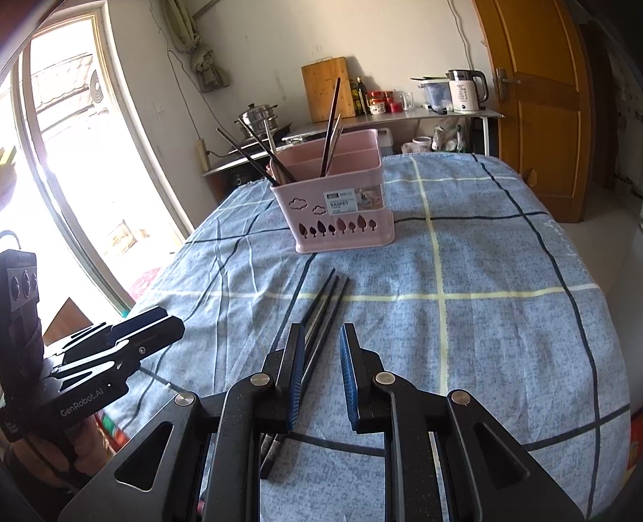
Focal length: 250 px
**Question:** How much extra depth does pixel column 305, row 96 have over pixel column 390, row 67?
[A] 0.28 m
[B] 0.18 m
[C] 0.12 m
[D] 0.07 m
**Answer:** [A]

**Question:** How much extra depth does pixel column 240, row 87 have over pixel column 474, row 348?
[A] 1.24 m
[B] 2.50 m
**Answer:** [A]

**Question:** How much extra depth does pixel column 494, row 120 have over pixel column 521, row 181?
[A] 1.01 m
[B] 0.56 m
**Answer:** [B]

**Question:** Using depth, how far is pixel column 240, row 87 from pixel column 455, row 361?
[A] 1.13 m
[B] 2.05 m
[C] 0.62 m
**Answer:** [B]

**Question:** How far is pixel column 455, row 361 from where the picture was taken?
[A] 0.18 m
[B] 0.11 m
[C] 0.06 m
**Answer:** [A]

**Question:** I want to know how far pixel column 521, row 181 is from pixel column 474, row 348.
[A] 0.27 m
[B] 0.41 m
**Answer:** [B]

